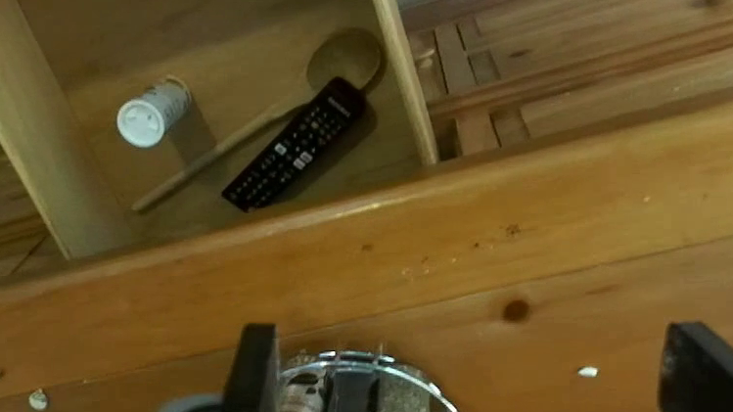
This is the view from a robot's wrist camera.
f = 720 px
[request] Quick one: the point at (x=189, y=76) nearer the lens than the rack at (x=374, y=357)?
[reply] No
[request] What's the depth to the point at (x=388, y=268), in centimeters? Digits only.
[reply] 47.8
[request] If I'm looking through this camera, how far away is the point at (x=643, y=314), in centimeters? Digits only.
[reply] 48.7
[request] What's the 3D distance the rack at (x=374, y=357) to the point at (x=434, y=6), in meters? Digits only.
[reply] 0.810
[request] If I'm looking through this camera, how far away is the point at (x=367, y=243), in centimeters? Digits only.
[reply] 47.1
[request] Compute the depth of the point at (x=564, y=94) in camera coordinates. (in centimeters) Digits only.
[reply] 64.9
